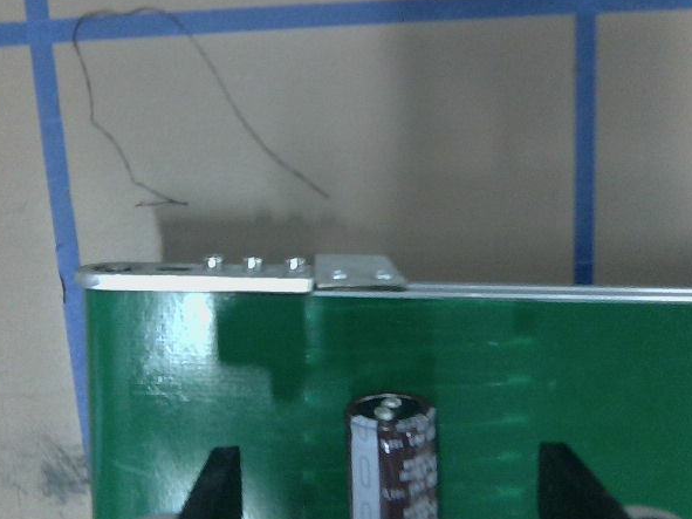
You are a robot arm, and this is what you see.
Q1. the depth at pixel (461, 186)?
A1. Roughly 25.5 cm

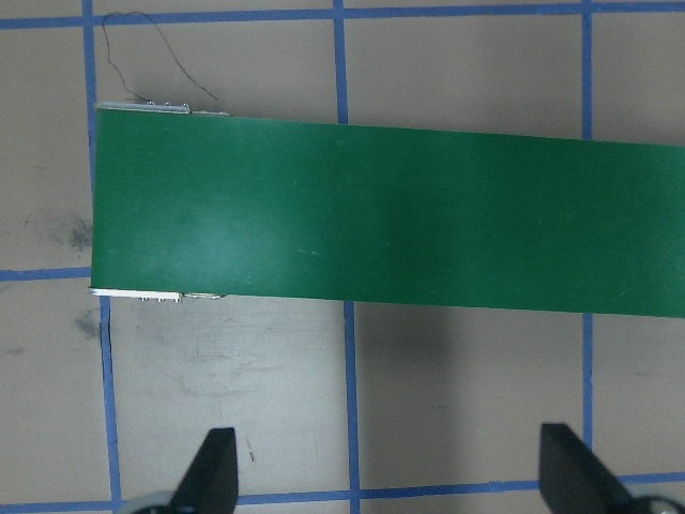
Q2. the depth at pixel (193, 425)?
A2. Roughly 49.8 cm

